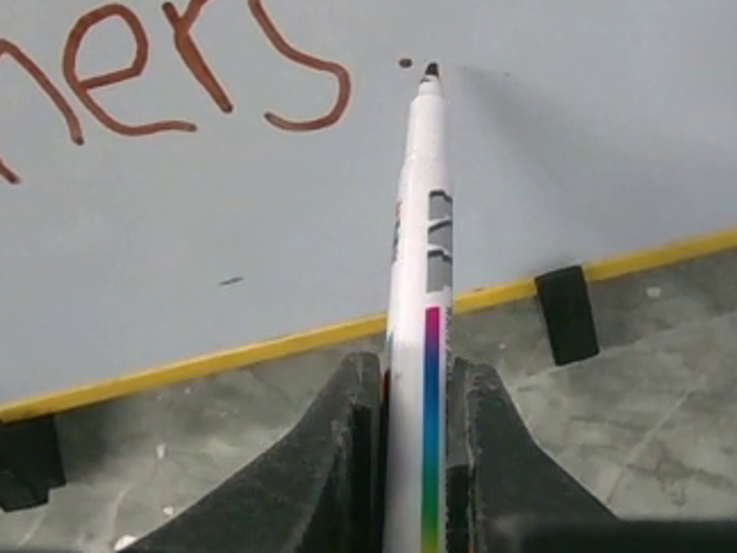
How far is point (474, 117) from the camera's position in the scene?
0.224 metres

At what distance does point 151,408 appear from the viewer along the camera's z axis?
0.993 ft

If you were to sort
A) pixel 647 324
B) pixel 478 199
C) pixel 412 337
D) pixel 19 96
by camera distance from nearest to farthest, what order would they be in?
pixel 412 337 < pixel 19 96 < pixel 478 199 < pixel 647 324

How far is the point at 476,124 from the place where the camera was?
22.5cm

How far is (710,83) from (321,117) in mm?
90

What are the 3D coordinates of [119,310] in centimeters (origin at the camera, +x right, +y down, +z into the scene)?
(-6.3, 0.9, 26.1)

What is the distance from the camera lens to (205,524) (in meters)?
0.090

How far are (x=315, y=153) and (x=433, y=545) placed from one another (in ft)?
0.417

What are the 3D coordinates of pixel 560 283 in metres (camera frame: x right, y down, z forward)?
(0.051, 0.002, 0.256)

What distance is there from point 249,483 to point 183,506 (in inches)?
8.10

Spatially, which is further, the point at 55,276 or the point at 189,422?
the point at 189,422

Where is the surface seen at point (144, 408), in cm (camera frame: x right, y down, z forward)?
(-6.6, 3.9, 30.3)

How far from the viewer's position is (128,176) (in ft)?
0.761

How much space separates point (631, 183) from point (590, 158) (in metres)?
0.014

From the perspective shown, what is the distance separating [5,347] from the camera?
0.878ft

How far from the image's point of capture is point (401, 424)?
133mm

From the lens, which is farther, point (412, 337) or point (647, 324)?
point (647, 324)

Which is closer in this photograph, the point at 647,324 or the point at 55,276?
the point at 55,276

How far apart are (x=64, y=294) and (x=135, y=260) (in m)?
0.022

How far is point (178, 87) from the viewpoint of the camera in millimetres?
217

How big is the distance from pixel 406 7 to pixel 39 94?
0.080 meters

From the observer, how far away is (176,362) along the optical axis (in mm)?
272

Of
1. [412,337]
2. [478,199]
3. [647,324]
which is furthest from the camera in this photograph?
[647,324]
